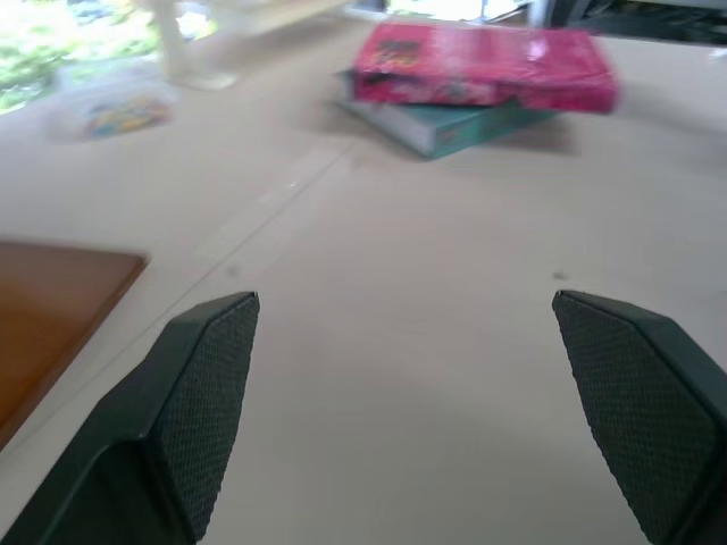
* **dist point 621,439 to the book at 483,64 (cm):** 40.0
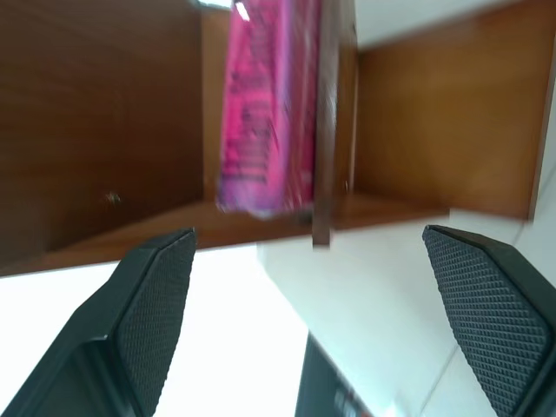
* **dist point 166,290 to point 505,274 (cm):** 7.3
